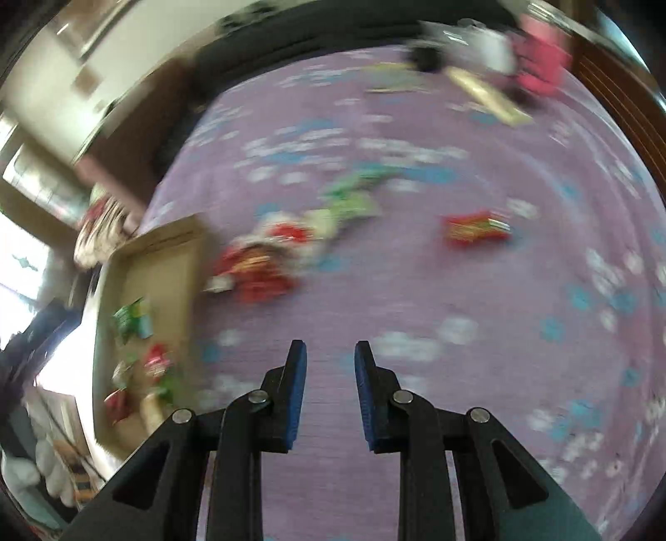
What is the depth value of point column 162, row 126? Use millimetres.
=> 994 mm
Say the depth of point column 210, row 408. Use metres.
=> 0.204 m
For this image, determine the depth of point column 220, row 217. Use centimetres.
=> 28.9 cm
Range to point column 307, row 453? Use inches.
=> 6.6 in
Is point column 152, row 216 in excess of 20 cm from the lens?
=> yep
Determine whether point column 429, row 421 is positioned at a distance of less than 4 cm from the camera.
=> nope
